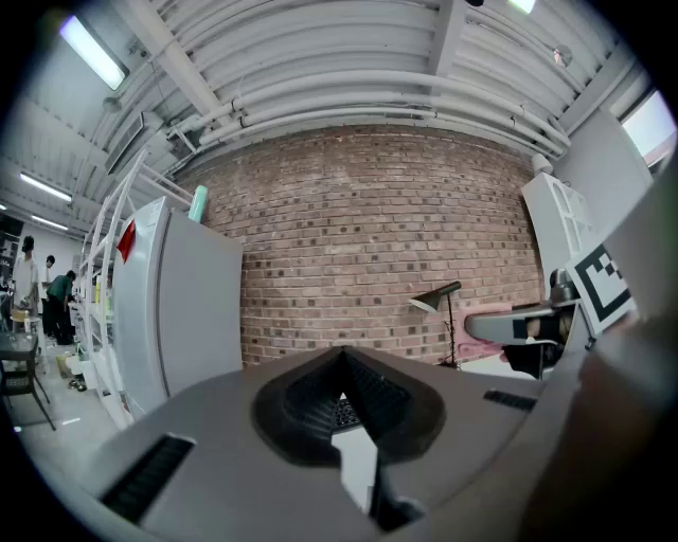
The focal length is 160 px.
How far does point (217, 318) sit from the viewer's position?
649 mm

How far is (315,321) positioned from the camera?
0.850 meters

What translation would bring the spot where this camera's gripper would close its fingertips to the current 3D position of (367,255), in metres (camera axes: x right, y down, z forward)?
(0.146, -0.136, 0.769)

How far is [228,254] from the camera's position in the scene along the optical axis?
0.750 meters

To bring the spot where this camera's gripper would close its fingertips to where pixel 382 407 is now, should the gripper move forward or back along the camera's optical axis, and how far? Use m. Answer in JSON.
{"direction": "back", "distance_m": 0.046}

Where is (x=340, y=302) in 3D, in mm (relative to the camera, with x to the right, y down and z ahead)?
(6, 174, 854)

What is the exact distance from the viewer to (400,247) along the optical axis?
2.857 feet

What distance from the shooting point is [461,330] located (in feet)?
2.480

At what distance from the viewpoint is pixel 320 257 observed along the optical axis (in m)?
0.899

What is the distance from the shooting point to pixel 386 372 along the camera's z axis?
0.069 m

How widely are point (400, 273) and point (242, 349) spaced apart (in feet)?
3.505

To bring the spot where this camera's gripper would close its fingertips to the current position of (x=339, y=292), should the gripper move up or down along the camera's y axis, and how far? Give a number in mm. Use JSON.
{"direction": "down", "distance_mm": 69}

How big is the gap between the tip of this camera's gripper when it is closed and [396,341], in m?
0.820

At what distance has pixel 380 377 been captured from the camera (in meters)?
0.067

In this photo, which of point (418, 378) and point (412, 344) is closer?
point (418, 378)

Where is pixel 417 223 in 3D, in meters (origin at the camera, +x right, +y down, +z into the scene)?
(0.470, -0.280, 0.883)

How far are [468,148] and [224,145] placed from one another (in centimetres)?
228.6

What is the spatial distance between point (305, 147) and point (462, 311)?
155.6cm

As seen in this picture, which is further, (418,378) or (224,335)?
(224,335)

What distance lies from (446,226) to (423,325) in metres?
0.620

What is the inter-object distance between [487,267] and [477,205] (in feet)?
1.441

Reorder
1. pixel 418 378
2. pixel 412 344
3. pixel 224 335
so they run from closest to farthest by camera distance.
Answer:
pixel 418 378 < pixel 224 335 < pixel 412 344

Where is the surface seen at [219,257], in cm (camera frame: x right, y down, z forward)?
(-59.7, -6.3, 68.8)

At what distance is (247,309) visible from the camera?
0.889 m

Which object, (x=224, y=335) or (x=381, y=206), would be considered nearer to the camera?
(x=224, y=335)

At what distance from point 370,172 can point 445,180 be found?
1.775ft

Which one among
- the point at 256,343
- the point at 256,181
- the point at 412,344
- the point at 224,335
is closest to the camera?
the point at 224,335
